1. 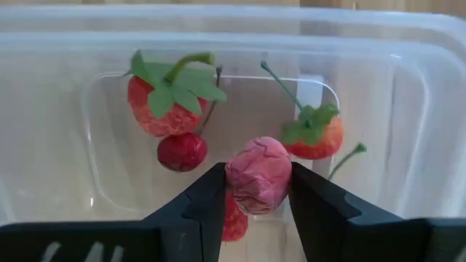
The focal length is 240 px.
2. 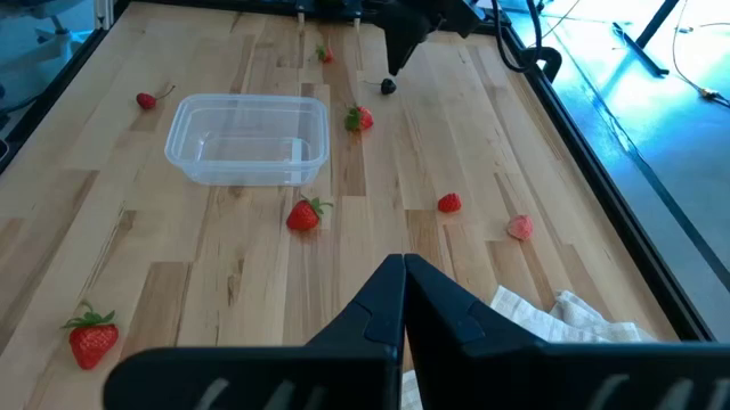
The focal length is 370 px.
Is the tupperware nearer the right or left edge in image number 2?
Left

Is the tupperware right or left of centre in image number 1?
Right

